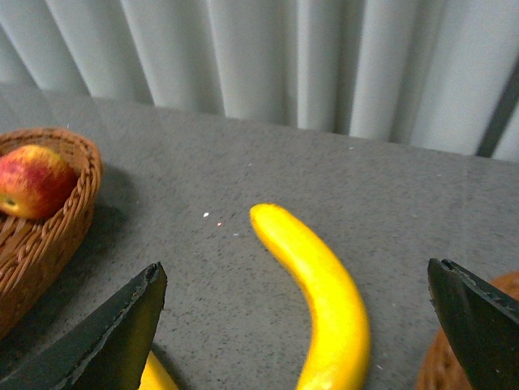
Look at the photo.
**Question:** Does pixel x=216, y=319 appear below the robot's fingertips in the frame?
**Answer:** Yes.

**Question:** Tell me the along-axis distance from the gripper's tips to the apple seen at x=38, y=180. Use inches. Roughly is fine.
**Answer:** 8 inches ahead.

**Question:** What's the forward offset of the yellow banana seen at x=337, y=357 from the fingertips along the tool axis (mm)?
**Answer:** Estimated 47 millimetres.

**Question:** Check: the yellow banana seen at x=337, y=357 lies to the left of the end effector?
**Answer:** no

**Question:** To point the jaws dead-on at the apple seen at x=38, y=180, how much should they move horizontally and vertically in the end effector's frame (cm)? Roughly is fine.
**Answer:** The alignment correction needed for the apple seen at x=38, y=180 in the gripper's frame is 23 centimetres to the left and 8 centimetres down.

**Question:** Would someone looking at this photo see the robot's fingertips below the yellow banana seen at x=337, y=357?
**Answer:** No.

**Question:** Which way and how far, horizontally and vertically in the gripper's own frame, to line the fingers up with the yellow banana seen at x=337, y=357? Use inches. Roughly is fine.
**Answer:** The alignment correction needed for the yellow banana seen at x=337, y=357 in the gripper frame is 2 inches to the right and 5 inches down.

